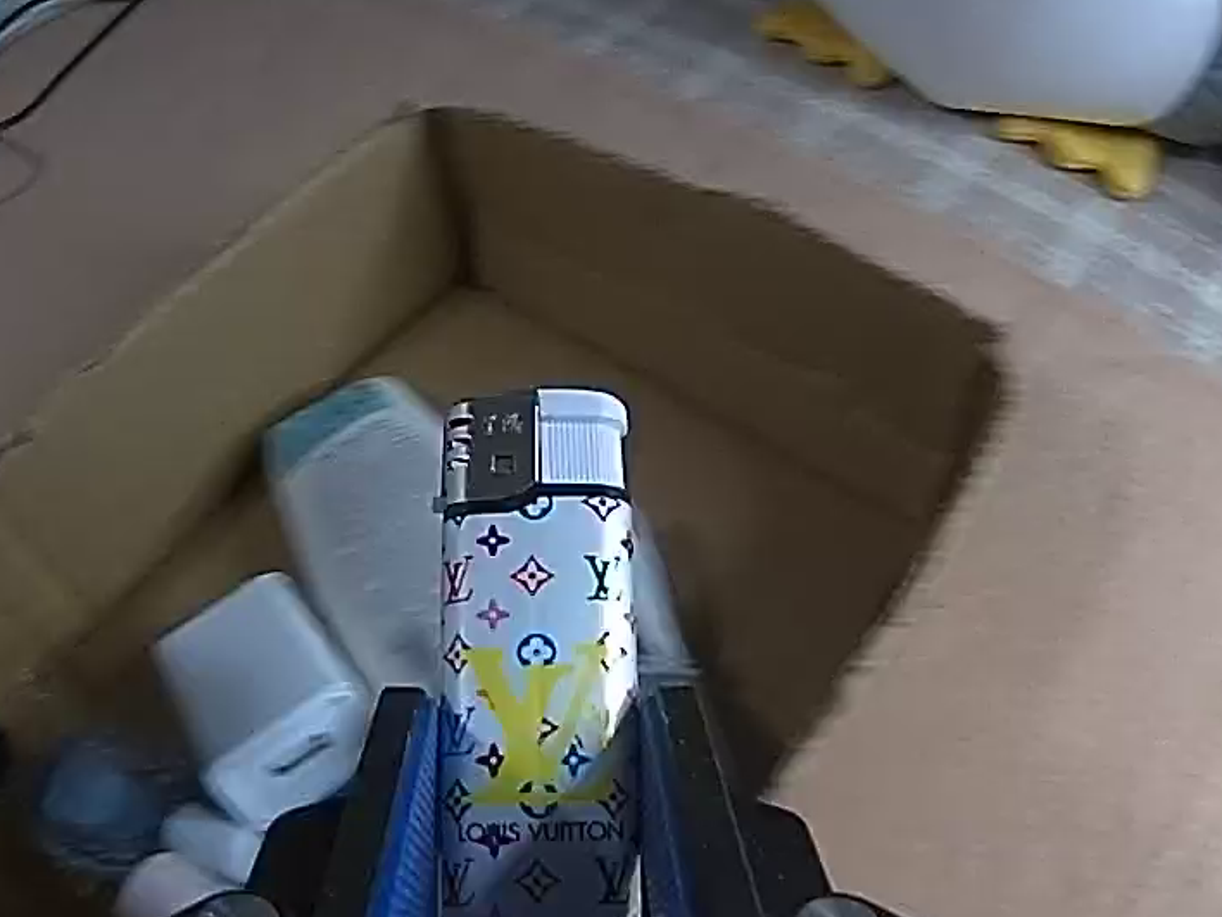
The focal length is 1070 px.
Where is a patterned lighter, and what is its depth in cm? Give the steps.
Pixel: (534, 784)
Endpoints: (449, 728), (622, 728)
Size in pixels = 622 - 449 = 173 px
Real size ≈ 1.9 cm
Depth = focal length * real size / size in pixels = 1070 * 1.9 / 173 = 11.8 cm
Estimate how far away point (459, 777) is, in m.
0.111
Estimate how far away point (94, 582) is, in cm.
25.0
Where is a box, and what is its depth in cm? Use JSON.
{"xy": [812, 403], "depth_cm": 24.2}
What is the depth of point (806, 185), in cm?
32.1
